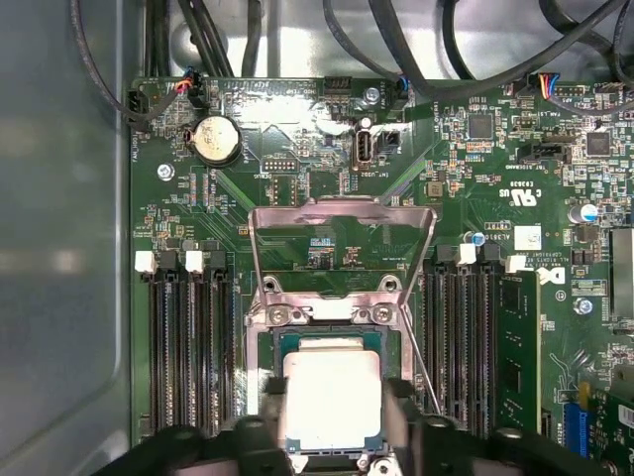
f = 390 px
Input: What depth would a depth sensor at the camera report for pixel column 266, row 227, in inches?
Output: Approximately 7.2 inches.
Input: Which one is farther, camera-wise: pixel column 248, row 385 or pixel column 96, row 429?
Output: Pixel column 248, row 385, by depth.
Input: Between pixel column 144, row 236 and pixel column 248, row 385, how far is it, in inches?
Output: Close to 3.3 inches.
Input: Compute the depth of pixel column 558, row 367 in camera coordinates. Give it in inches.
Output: The camera is 7.4 inches from pixel column 558, row 367.
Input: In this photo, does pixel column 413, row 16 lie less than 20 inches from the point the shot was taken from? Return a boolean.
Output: True
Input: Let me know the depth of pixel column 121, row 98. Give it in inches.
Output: Pixel column 121, row 98 sits about 6.8 inches away.
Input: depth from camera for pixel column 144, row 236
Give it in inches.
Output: About 7.1 inches.
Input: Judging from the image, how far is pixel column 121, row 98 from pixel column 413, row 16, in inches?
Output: Close to 5.9 inches.
